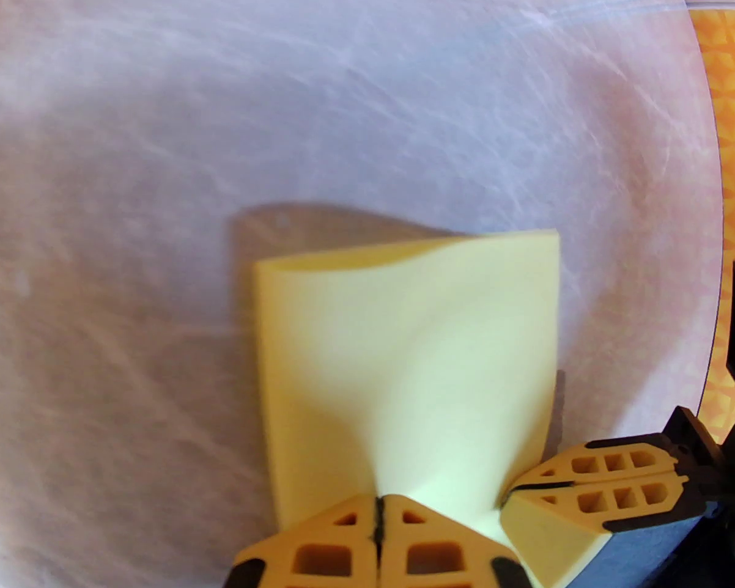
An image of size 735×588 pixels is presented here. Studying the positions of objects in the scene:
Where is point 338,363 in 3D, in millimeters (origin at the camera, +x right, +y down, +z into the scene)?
(-6, 13, 78)

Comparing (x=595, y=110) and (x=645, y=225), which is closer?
(x=595, y=110)

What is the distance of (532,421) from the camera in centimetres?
12.3

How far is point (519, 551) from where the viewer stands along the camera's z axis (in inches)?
4.28

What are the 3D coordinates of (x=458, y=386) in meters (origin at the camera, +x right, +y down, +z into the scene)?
(0.023, 0.023, 0.099)

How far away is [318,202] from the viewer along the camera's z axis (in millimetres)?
73

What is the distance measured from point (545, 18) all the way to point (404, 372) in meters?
0.12

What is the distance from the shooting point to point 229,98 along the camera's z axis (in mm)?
61

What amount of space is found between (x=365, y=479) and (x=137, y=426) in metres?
0.05

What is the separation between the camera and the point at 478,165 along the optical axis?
0.09m

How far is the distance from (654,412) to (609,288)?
6.63 inches

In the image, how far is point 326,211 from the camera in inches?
2.92

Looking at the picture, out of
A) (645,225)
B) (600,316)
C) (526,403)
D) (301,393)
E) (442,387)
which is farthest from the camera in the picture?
(645,225)

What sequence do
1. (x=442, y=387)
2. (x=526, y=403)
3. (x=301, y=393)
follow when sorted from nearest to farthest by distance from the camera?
(x=301, y=393) → (x=442, y=387) → (x=526, y=403)

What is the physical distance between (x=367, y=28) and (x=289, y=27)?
1.8cm

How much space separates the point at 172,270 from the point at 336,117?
40mm

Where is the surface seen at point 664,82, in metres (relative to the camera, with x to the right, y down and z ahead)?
(0.193, -0.140, 0.180)

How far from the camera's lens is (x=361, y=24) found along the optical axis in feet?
0.23

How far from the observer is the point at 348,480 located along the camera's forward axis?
0.276ft

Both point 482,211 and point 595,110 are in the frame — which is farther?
point 595,110

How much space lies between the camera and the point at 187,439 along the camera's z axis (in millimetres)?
65

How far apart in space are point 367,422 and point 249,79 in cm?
7.1

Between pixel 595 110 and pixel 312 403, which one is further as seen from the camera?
pixel 595 110
